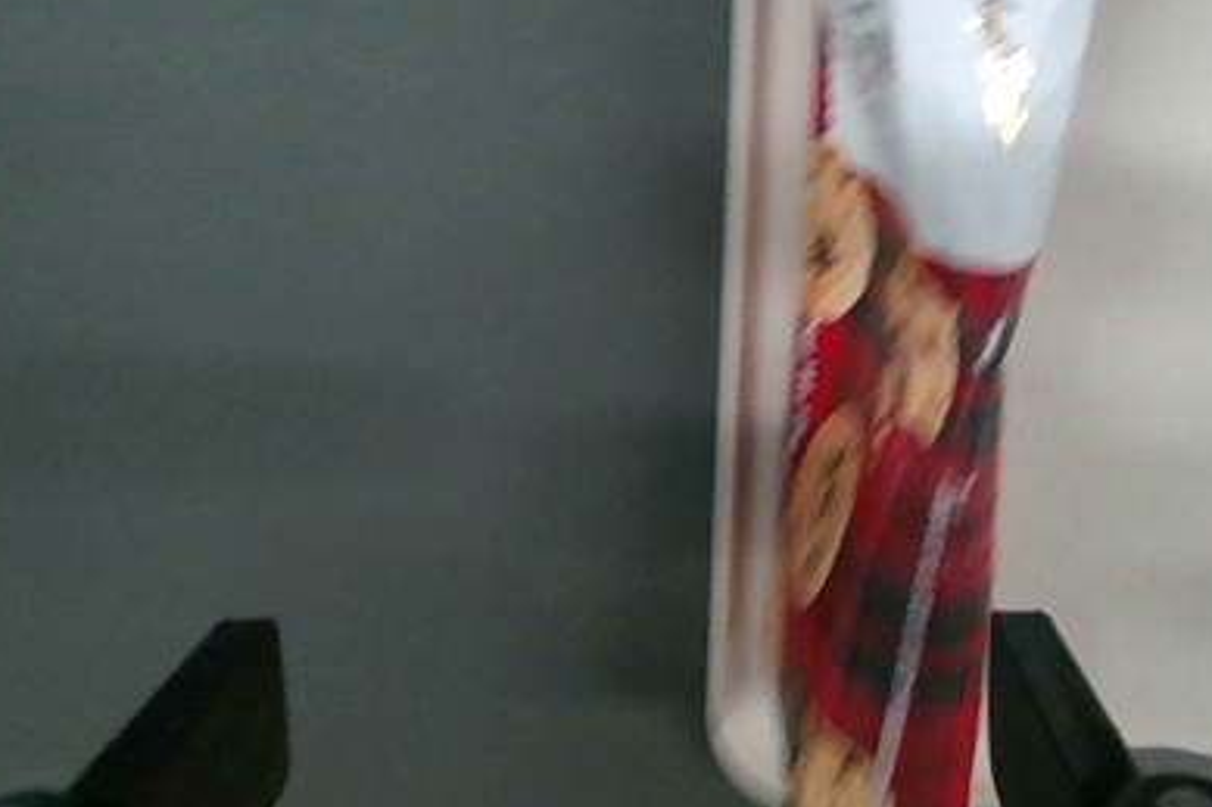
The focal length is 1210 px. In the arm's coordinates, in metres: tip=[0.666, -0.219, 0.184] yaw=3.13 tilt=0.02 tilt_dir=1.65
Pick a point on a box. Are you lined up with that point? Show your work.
Box: at (933, 281)
Spot straight below the gripper: (666, 310)
Offset right in the picture ≈ 0.057 m
Offset up in the picture ≈ 0.027 m
Picture right, in the arm's axes = (cos(yaw), sin(yaw)) = (cos(3.13), sin(3.13)) = (-1.000, 0.012)
Picture up, in the arm's axes = (-sin(yaw), cos(yaw)) = (-0.012, -1.000)
Move = offset right × picture right + offset up × picture up = 0.057 × (-1.000, 0.012) + 0.027 × (-0.012, -1.000) = (-0.057, -0.026) m
Goal = tip + move = (0.666, -0.219) + (-0.057, -0.026) = (0.609, -0.245) m
Distance to move = √((-0.057)² + (-0.026)²) = 0.063 m
Lined up (within 0.02 m)? 0.063 ≥ 0.02, so no
